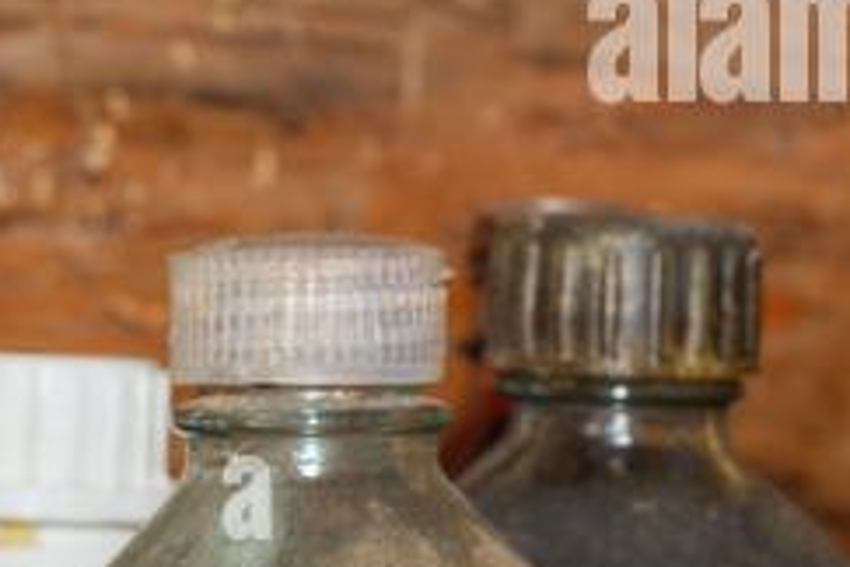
### Give the true size of the ribbed metal cap near (x=617, y=295) along its longest axis. (in millimeters)
36 millimeters

### So how long's the white plastic screw cap near (x=309, y=313) in millimeters?
29 millimeters

### In this picture, how far from the camera is the ribbed metal cap near (x=617, y=295) in millimeters?
517 millimeters

